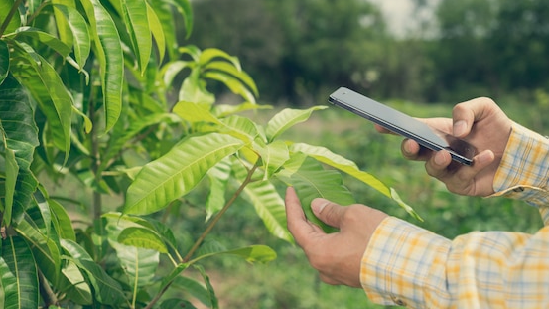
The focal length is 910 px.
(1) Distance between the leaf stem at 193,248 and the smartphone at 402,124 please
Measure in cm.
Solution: 22.9 cm
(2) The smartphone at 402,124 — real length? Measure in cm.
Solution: 14.5 cm
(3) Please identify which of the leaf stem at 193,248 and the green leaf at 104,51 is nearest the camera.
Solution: the green leaf
